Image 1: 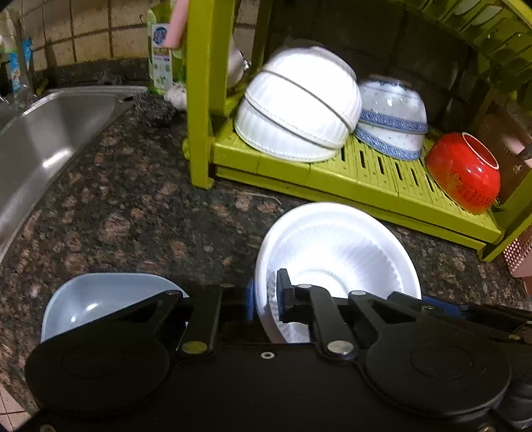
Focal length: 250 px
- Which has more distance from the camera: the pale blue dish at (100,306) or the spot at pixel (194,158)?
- The spot at pixel (194,158).
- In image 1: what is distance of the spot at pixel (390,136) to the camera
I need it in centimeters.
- ~25.7 cm.
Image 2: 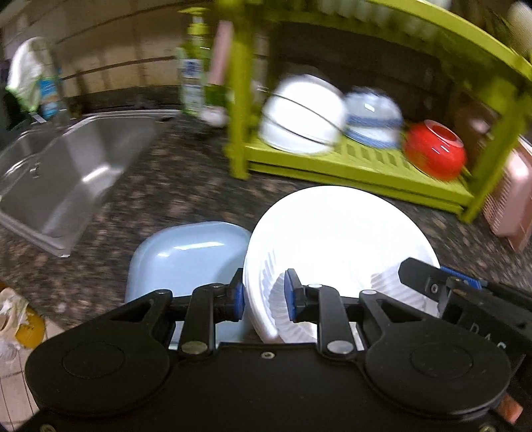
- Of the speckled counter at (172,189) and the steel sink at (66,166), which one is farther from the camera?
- The steel sink.
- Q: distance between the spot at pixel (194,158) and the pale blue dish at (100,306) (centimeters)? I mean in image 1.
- ~15.6 cm.
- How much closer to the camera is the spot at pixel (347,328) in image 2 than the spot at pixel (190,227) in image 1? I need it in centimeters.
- 16.0 cm.
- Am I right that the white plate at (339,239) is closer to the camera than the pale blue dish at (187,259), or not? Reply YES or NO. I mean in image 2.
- YES.
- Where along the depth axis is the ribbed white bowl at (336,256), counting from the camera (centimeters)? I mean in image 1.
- ~19.2 cm.
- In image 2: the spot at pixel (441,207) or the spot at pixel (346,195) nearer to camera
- The spot at pixel (346,195).
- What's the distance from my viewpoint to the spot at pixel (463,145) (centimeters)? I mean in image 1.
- ~21.9 cm.
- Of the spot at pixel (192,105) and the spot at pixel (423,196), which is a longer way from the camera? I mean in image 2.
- The spot at pixel (192,105).
